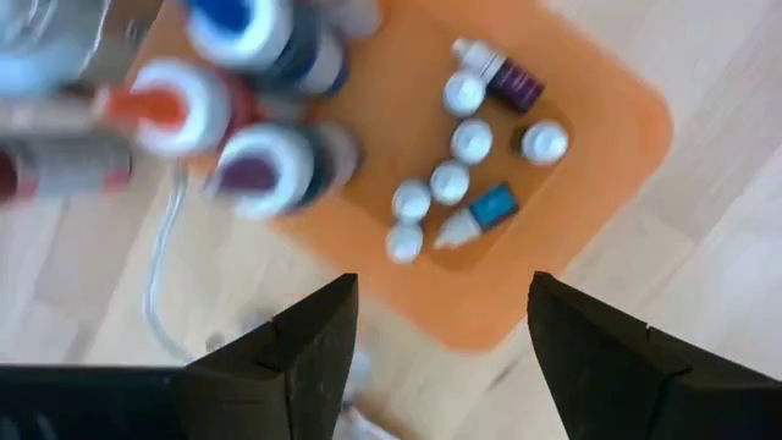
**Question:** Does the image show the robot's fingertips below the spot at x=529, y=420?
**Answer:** no

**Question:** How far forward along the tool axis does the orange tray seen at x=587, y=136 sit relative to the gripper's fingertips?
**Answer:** approx. 11.8 centimeters

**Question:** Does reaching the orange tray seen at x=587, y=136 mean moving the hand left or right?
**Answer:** right

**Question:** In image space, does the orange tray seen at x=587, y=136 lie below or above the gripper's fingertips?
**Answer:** above

